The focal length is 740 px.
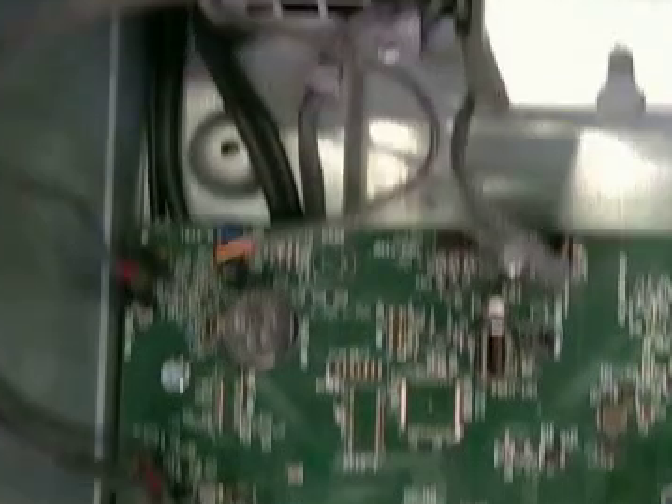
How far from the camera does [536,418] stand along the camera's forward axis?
0.652 feet

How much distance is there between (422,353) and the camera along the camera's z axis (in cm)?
20.5

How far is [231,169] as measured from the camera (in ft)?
0.761

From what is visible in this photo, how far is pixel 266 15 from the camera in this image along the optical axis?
22.5 cm

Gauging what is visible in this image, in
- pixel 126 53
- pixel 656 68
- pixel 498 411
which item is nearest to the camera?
pixel 656 68

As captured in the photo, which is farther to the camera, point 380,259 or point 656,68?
point 380,259

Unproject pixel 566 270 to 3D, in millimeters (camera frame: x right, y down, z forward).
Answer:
(64, 5, 202)

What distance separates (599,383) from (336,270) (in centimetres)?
8.0

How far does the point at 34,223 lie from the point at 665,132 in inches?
6.89

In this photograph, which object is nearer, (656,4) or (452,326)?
(656,4)

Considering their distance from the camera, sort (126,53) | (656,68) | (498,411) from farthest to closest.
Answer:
(126,53)
(498,411)
(656,68)

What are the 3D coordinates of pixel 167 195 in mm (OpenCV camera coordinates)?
(-51, -16, 231)

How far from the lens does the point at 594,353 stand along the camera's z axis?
20.0 centimetres

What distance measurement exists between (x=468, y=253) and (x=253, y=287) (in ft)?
0.201

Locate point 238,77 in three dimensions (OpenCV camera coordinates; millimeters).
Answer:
(-29, -52, 235)

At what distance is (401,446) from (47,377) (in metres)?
0.093

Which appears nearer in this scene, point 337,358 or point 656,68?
point 656,68

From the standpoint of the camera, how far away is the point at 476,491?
198mm

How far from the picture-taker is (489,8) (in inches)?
5.24

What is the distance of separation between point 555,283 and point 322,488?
8.6 cm

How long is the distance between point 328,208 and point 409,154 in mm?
29

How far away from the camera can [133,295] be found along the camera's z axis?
0.211 meters

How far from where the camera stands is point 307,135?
23.0 cm
